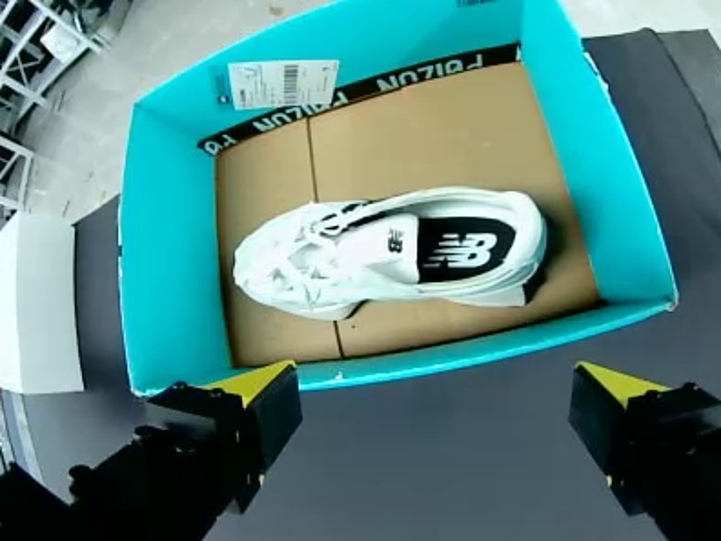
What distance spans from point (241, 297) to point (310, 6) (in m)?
1.638

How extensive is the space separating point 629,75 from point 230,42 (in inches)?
74.31

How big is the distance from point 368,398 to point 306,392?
2.70 inches

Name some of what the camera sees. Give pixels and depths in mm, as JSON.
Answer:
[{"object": "teal shoebox", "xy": [175, 239], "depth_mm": 373}]

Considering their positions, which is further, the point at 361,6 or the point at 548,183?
the point at 548,183

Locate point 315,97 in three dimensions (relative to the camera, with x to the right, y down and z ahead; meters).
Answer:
(-0.054, -0.183, 0.382)

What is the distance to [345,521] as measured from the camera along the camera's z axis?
1.186 feet

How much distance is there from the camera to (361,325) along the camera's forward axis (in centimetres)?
37.3

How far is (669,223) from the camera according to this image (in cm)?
28.1

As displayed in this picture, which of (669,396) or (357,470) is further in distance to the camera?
(357,470)

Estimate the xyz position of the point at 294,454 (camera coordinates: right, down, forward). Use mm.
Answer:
(-81, 204, 390)

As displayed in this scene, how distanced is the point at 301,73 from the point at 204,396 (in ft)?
1.102

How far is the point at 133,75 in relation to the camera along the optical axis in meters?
1.945

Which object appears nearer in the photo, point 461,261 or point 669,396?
point 669,396

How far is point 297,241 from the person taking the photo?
0.313 m

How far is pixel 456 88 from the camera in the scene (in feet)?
1.194

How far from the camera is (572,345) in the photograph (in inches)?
12.07

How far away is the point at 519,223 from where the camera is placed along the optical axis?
0.746 feet
